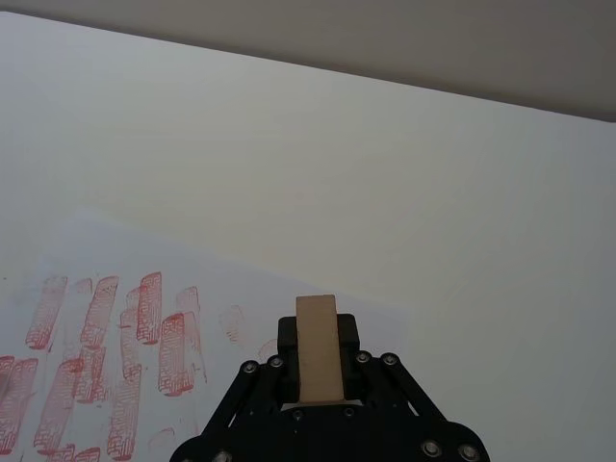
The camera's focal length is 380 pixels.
What's the depth to point (141, 117)? Answer: 11.2 inches
Tell me how far into the scene point (29, 118) sits, measured from the camera. Answer: 11.4 inches
Is it more than 20 inches from the camera to point (94, 346)? Answer: no
What's the z-distance of point (518, 349) from the camera? Answer: 7.2 inches
quick q: point (64, 31) farther from cam than point (304, 246)? Answer: yes
What's the z-distance of point (156, 253) from the camera? Answer: 8.7 inches
